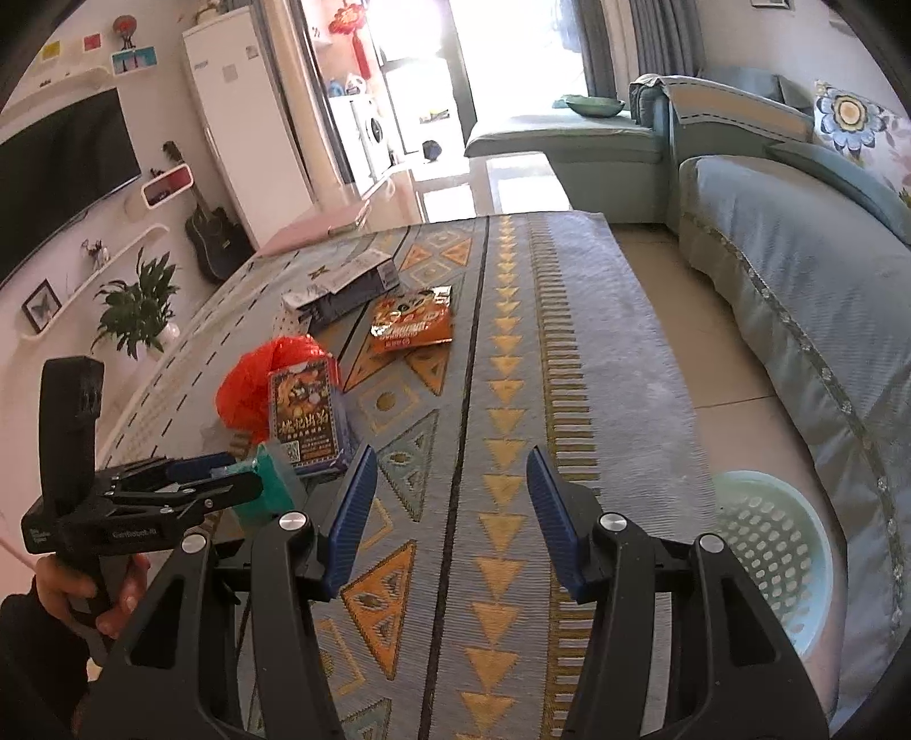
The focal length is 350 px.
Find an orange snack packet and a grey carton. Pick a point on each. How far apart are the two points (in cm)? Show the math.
Orange snack packet: at (410, 321), depth: about 33.0 cm
Grey carton: at (347, 290), depth: about 37.2 cm
Gap across the image: about 8.8 cm
Depth gap = 37.2 - 33.0 = 4.2 cm
Total distance = sqrt(gap across the image^2 + depth gap^2) = sqrt(8.8^2 + 4.2^2) = 9.8 cm
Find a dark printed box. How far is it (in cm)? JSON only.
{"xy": [307, 418], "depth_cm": 23.8}
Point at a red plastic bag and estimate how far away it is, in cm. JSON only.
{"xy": [256, 375], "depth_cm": 26.1}
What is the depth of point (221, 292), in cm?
58.1
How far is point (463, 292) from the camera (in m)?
0.37
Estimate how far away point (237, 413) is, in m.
0.26
